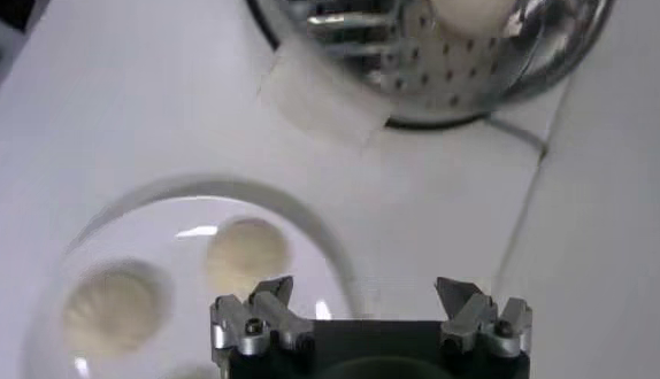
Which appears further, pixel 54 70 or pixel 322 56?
pixel 54 70

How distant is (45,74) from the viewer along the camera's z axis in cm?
39.7

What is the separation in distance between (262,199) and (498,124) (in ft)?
1.080

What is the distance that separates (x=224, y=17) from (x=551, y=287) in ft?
1.780

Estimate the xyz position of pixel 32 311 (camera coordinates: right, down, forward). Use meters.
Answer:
(-0.282, 0.116, 0.370)

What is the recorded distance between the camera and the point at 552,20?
32.8 centimetres

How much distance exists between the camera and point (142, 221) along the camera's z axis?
1.291ft

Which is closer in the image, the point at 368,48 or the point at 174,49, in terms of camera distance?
the point at 368,48

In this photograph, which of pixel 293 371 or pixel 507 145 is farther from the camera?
pixel 507 145

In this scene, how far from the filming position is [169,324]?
0.405 m

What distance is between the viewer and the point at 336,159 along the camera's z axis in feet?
1.499

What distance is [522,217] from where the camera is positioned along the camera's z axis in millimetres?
507

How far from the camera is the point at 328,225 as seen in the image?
0.450 m

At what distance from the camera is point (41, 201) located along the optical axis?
0.389 meters

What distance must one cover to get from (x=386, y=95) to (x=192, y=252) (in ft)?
0.894

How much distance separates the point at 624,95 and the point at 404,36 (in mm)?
446

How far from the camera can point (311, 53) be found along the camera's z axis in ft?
0.821

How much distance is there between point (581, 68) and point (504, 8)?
31.8 centimetres

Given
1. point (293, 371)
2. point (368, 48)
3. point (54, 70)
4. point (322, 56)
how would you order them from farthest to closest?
1. point (54, 70)
2. point (368, 48)
3. point (322, 56)
4. point (293, 371)

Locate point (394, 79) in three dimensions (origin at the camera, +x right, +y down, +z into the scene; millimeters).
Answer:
(55, -93, 322)

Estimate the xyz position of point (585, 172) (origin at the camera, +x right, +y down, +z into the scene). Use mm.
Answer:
(370, -24, 531)

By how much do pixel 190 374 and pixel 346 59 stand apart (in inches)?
14.08

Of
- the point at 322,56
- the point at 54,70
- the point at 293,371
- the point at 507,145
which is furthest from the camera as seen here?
the point at 507,145
